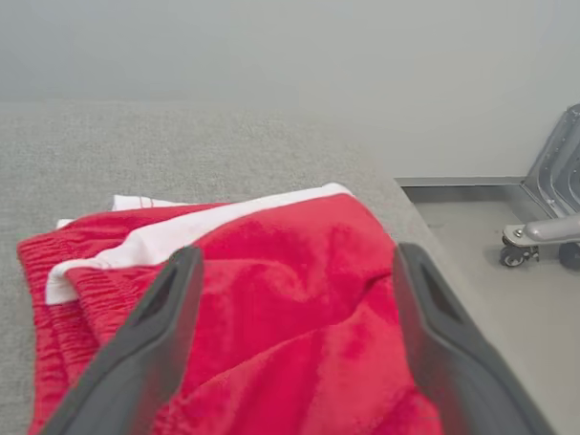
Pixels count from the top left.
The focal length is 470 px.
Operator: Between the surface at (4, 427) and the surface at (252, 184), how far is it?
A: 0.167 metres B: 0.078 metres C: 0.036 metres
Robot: A
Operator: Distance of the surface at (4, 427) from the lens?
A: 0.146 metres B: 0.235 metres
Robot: A
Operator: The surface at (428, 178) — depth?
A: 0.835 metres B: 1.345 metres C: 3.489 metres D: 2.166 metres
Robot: A
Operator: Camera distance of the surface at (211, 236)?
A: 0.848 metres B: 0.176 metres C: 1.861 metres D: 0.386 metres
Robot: B
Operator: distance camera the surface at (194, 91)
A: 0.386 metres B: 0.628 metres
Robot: B
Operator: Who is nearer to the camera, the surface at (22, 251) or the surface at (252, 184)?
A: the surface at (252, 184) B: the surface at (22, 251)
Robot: B
